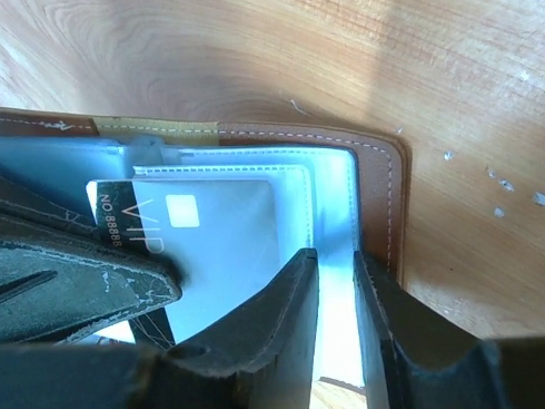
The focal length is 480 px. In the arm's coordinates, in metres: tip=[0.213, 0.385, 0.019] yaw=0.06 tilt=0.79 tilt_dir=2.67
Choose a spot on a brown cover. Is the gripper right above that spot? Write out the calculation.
Brown cover: pixel (383, 161)
Spot straight below the gripper: (326, 260)
Offset right in the image ~ 0.016 m
Offset up in the image ~ 0.036 m
Image right, in the arm's axes = (cos(yaw), sin(yaw)) = (cos(0.06), sin(0.06)) = (0.998, 0.060)
Image up, in the arm's axes = (-sin(yaw), cos(yaw)) = (-0.060, 0.998)
Move = offset right * image right + offset up * image up = 0.016 * (0.998, 0.060) + 0.036 * (-0.060, 0.998) = (0.014, 0.037) m
New position = tip + move = (0.213, 0.385) + (0.014, 0.037) = (0.227, 0.422) m
Length of the move = sqrt(0.014**2 + 0.037**2) = 0.040 m
Lined up (within 0.02 m)? 0.040 >= 0.02, so no
